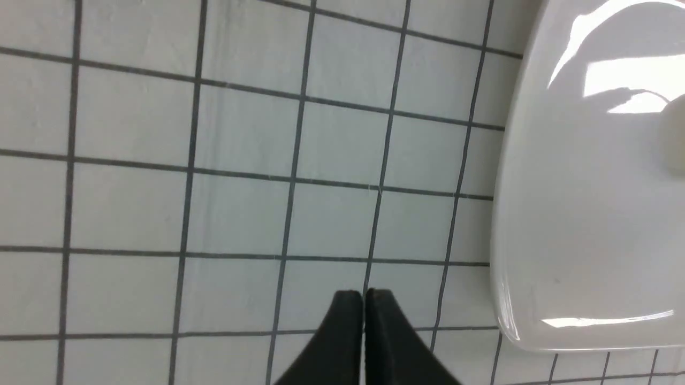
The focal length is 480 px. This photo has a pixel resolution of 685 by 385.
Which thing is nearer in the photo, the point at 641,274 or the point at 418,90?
the point at 418,90

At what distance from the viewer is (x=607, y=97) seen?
0.29 metres

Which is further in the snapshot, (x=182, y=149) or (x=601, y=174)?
(x=601, y=174)

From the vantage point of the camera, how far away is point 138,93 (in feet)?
0.69

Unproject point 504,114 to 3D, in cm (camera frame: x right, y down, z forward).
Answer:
(8.9, -4.7, 27.2)

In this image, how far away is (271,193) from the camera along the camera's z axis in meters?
0.24

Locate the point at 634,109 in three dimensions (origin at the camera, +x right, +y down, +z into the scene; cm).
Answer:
(17.6, -5.4, 29.5)

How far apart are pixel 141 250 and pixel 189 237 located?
0.02 metres

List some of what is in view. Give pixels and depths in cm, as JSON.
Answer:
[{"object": "plate", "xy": [535, 214], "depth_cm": 28.4}]

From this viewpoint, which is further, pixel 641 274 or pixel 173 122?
pixel 641 274

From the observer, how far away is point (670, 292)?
33.1 centimetres

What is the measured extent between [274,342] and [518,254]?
148 mm

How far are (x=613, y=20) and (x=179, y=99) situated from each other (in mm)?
242

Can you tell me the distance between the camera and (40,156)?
202 millimetres

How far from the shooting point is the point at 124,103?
0.685 ft

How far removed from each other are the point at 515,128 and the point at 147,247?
195 mm

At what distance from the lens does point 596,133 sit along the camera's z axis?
0.29 meters

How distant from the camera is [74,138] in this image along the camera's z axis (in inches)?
8.06
